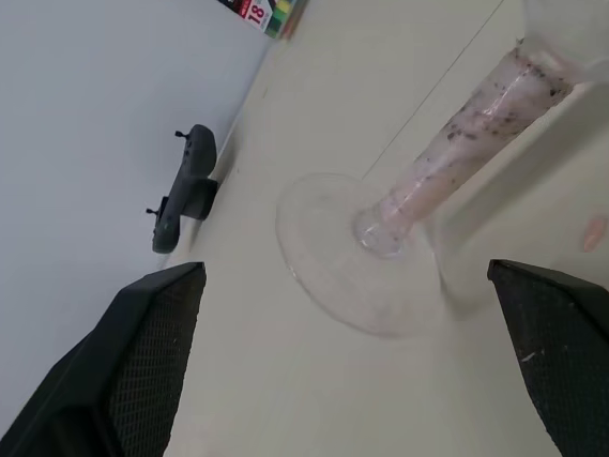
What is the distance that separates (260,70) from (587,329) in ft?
1.898

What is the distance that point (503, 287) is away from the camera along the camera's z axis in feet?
0.312

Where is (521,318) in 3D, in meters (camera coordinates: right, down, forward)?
(0.045, 0.019, 0.087)

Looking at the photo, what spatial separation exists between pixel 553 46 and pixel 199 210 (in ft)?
1.783

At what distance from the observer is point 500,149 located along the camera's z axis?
0.376 feet

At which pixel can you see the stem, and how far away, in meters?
(472, 146), 0.114 meters

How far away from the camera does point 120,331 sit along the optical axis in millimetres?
65

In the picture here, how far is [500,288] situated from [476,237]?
50 mm

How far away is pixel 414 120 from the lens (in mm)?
202

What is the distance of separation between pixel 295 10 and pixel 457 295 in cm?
44.0

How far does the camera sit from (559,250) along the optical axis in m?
0.114

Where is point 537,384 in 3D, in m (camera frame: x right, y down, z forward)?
(0.046, 0.031, 0.081)

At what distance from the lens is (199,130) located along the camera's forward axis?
0.565m

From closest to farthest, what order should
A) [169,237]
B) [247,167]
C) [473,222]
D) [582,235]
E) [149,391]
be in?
[149,391] → [582,235] → [473,222] → [247,167] → [169,237]

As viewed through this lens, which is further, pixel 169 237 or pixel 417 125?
pixel 169 237

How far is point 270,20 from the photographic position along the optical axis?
1.575 ft

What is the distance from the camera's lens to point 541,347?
0.080 m

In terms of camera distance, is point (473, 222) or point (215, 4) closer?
point (473, 222)
